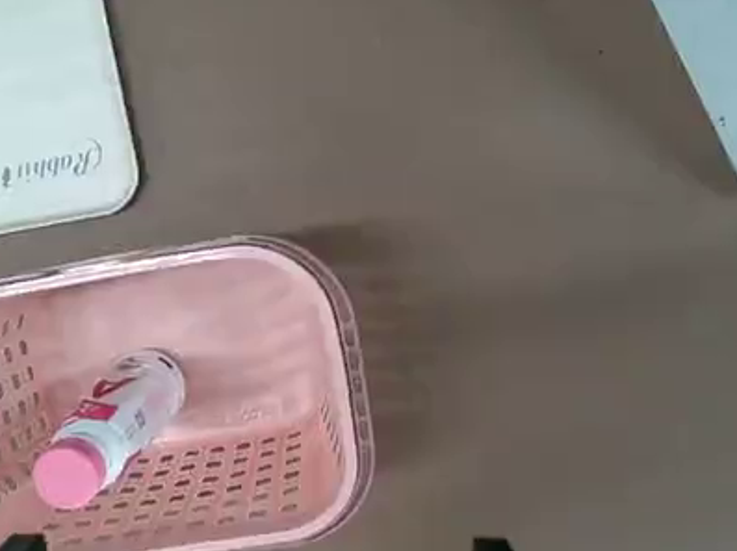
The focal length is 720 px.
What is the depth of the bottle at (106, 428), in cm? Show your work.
True size ≈ 4.9 cm
Opposite edges: (79, 404), (137, 454)
Size in the image = √((137 − 79)² + (454 − 404)²) = 77 px
Depth = focal length × true size ÷ size in the image = 720 × 4.9 ÷ 77 = 45.8 cm
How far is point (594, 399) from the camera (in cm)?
61.1
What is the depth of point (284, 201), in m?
0.589
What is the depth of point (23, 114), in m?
0.580
